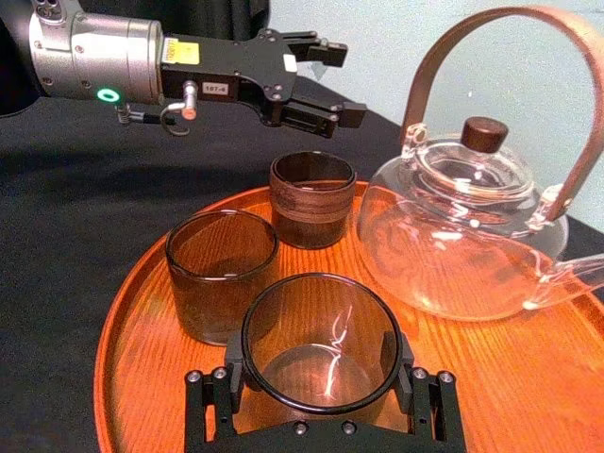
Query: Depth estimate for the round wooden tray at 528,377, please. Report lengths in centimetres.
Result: The range from the camera to the round wooden tray at 528,377 is 22.8 centimetres.
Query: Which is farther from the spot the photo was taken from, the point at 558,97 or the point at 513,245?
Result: Out of the point at 558,97 and the point at 513,245, the one further from the camera is the point at 558,97.
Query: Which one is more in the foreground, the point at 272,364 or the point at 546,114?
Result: Out of the point at 272,364 and the point at 546,114, closest to the camera is the point at 272,364.
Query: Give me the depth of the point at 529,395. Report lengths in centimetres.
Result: Judging by eye, the point at 529,395 is 21.8 centimetres from the camera.
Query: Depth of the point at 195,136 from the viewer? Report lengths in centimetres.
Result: The estimated depth of the point at 195,136 from the camera is 50.2 centimetres.
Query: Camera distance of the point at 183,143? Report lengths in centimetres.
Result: The depth of the point at 183,143 is 48.0 centimetres.
